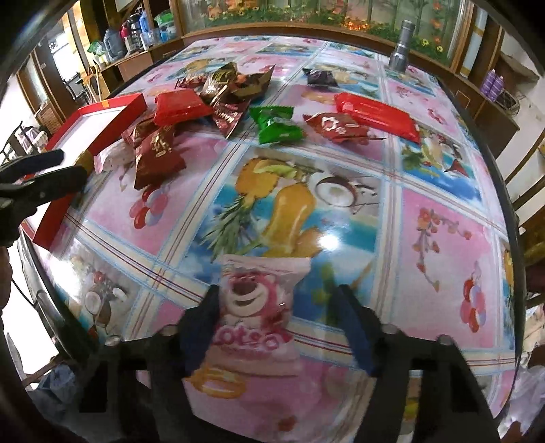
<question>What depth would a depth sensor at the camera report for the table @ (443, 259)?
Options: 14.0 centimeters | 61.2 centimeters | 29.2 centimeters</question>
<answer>14.0 centimeters</answer>
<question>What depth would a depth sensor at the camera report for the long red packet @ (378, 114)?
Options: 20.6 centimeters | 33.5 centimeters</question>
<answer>20.6 centimeters</answer>
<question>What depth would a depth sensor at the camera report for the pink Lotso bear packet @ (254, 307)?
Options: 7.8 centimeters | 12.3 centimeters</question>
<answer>12.3 centimeters</answer>
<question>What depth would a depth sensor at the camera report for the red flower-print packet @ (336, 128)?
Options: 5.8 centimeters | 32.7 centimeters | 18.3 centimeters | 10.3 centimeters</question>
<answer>18.3 centimeters</answer>
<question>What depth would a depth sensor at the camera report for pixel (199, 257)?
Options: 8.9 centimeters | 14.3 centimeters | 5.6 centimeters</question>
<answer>14.3 centimeters</answer>
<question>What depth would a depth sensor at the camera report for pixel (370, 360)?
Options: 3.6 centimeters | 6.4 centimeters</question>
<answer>6.4 centimeters</answer>
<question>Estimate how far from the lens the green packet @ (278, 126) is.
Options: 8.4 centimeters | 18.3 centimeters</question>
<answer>18.3 centimeters</answer>
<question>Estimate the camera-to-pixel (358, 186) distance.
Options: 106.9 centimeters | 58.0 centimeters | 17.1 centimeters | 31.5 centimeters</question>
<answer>17.1 centimeters</answer>
